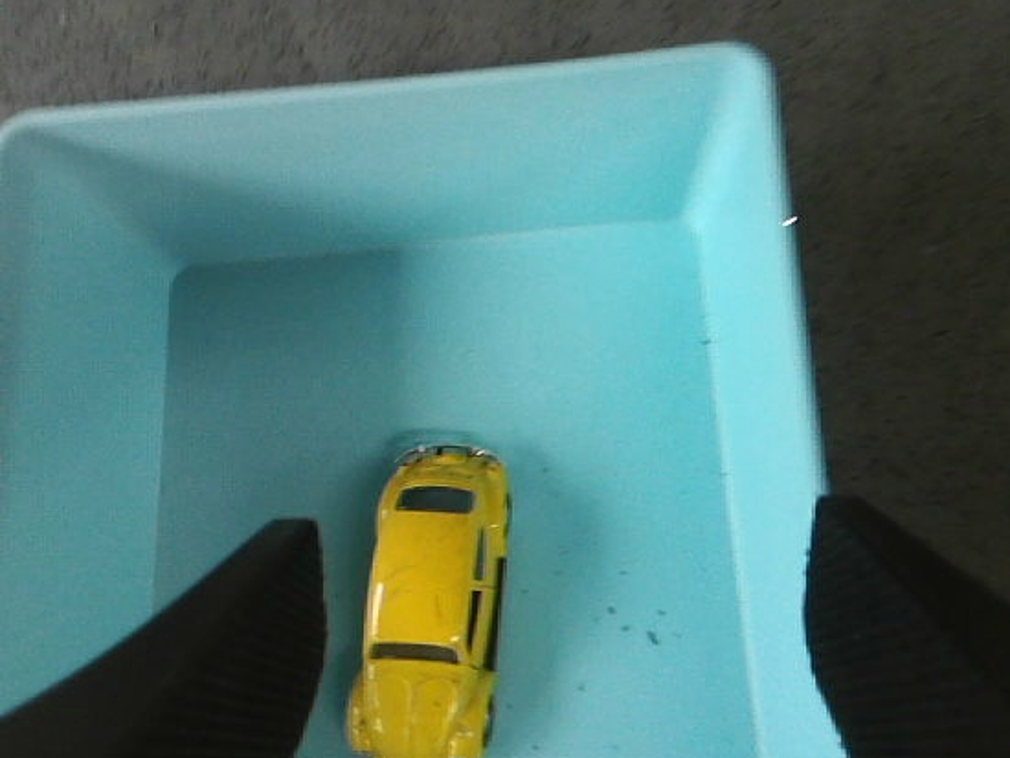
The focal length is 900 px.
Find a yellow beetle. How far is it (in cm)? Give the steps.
Position in the image: (423, 694)
Opposite edges: (368, 607), (498, 617)
Apparent span = √((498 - 368)² + (617 - 607)²) = 130 px
Actual span ≈ 4.3 cm
Depth = focal length × actual span / apparent span = 900 × 4.3 / 130 = 29.8 cm
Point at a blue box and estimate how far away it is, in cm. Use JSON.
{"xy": [263, 290], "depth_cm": 37.9}
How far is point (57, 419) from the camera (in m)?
0.31
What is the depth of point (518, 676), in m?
0.33
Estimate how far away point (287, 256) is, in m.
0.38
